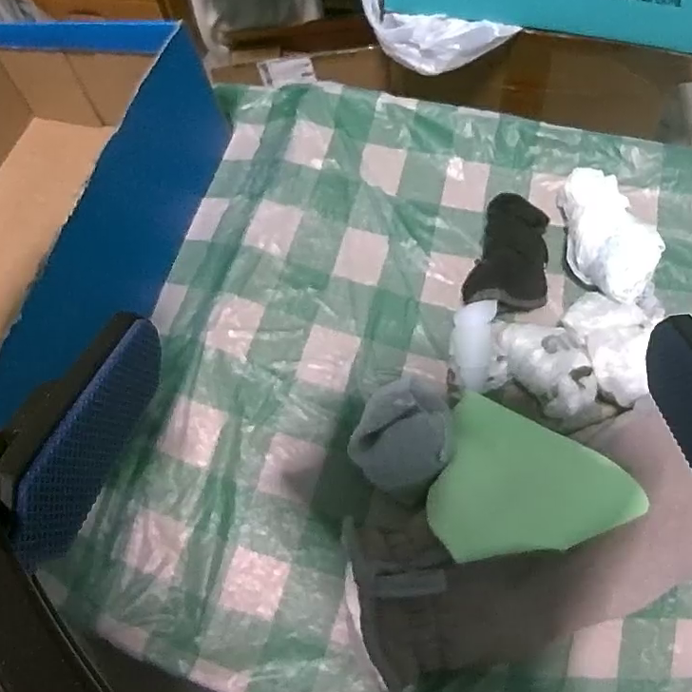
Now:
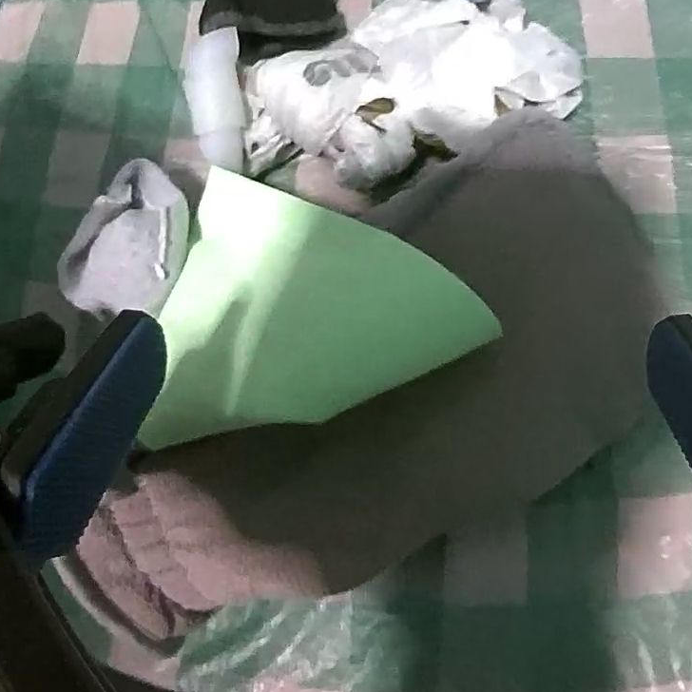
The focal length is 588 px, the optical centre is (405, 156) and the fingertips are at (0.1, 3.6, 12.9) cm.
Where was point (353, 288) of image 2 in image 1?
[581, 481]
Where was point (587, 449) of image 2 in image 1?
[670, 584]
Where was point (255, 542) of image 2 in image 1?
[496, 624]
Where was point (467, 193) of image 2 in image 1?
[631, 432]
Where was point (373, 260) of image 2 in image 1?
[592, 468]
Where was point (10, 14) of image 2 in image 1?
[270, 211]
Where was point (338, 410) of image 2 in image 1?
[570, 544]
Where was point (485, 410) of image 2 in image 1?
[628, 553]
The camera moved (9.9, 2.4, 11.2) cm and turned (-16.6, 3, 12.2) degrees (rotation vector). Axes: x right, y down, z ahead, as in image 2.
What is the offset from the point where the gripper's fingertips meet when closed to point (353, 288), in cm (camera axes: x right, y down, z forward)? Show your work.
In image 1: (581, 481)
Lens distortion: too large to triangulate
Depth by eye ≈ 14.3 cm
Right of the camera = (x − centre x) × depth ÷ focal length = (353 − 405) × 14.3 ÷ 588 = -1.3 cm
Down from the camera = (y − centre y) × depth ÷ focal length = (288 − 156) × 14.3 ÷ 588 = 3.2 cm
Offset = (right, down, depth) − fingertips = (-1.3, 3.2, 14.3) − (0.1, 3.6, 12.9) = (-1.4, -0.4, 1.4) cm
Would closing now pinch that exact spot? maybe
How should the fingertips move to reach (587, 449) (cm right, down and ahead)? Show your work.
In image 1: (670, 584)
Lens distortion: too large to triangulate
Depth by eye ≈ 15.4 cm
Right of the camera ≈ 5.5 cm
Down from the camera ≈ 8.8 cm
Offset = (right, down, depth) − fingertips = (5.5, 8.8, 15.4) − (0.1, 3.6, 12.9) = (5.4, 5.2, 2.5) cm
Would closing now pinch that exact spot? no
